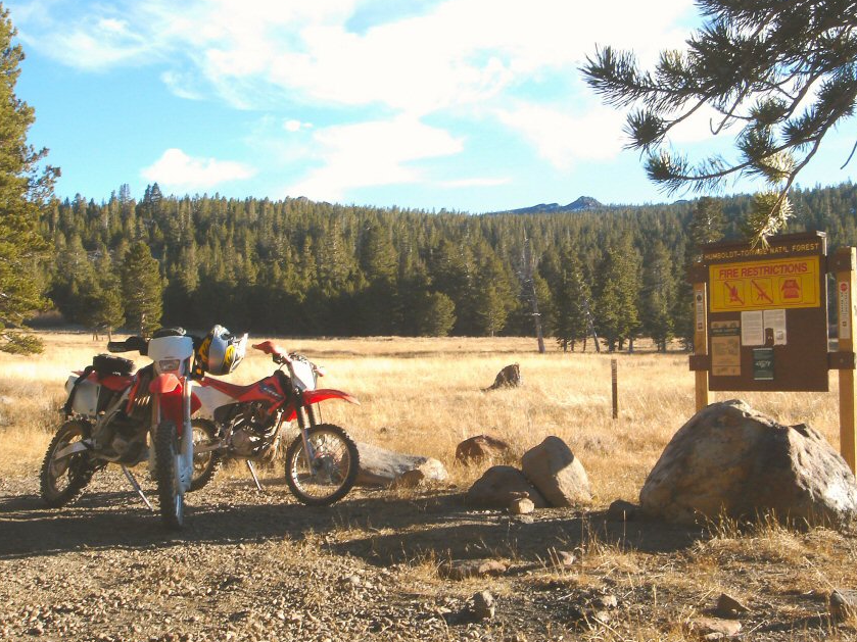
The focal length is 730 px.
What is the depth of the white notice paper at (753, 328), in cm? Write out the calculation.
Endpoints: (751, 311), (753, 346)
Actual size: about 36.8 cm
Size in pixels = sqrt((753 - 751)^2 + (346 - 311)^2) = 35 px
Distance from the camera = focal length * actual size / size in pixels = 730 * 36.8 / 35 = 767.5 cm
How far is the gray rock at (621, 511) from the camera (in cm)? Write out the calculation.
Endpoints: (608, 506), (639, 515)
Actual size: about 26.6 cm
Size in pixels = sqrt((639 - 608)^2 + (515 - 506)^2) = 32 px
Distance from the camera = focal length * actual size / size in pixels = 730 * 26.6 / 32 = 606.8 cm
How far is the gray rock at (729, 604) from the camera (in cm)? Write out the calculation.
Endpoints: (714, 609), (749, 609)
Actual size: about 18.5 cm
Size in pixels = 749 - 714 = 35 px
Distance from the camera = focal length * actual size / size in pixels = 730 * 18.5 / 35 = 385.9 cm
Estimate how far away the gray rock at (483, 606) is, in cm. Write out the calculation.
Endpoints: (483, 590), (483, 619)
Actual size: about 15.3 cm
Size in pixels = 619 - 590 = 29 px
Distance from the camera = focal length * actual size / size in pixels = 730 * 15.3 / 29 = 385.1 cm
